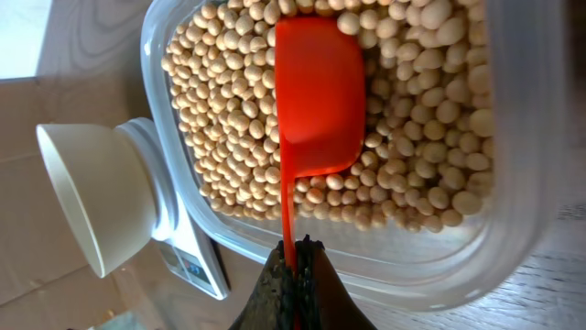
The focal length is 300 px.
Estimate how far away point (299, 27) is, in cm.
9.9
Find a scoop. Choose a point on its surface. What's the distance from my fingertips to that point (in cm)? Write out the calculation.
Where the fingertips would meet: pixel (289, 272), depth ~ 9.5 cm
Scoop: pixel (318, 54), depth ~ 9.7 cm
Ahead = object depth - fingertip depth = 9.7 - 9.5 = 0.2 cm
Right of the fingertips ~ 0.9 cm
Down from the fingertips ~ -7.0 cm
Total distance = sqrt(ahead**2 + right**2 + down**2) = sqrt(0.2**2 + 0.9**2 + (-7.0)**2) = 7.1 cm
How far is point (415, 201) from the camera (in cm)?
9.5
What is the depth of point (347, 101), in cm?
9.8
